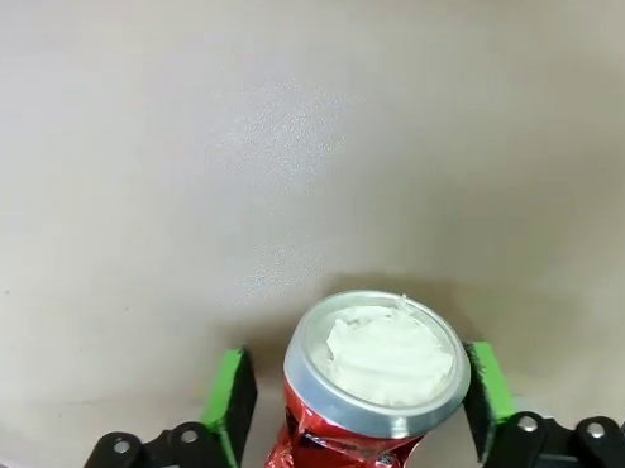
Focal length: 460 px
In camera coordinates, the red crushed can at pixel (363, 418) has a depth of 10.6 cm.
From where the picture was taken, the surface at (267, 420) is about 16.3 cm away.
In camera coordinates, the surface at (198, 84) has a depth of 12.1 cm.
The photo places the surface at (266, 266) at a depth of 13.9 cm.
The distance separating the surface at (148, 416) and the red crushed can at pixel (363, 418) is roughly 10.9 cm.
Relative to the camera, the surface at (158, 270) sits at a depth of 14.4 cm.
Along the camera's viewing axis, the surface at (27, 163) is 13.7 cm out.
